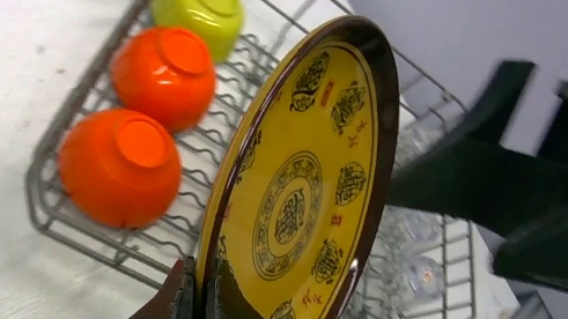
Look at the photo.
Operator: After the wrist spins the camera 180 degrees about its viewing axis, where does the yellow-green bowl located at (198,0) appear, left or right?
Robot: Right
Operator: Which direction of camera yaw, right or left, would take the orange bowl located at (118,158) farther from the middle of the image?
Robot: Right
